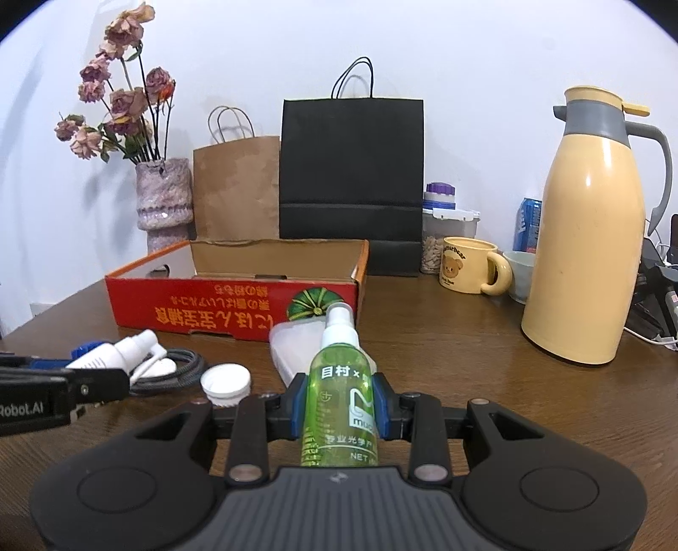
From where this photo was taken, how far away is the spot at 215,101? 571 mm.
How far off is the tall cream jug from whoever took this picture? 236 mm.
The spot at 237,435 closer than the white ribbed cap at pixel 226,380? Yes.
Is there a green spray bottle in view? Yes.
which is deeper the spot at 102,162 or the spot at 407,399 The spot at 102,162.
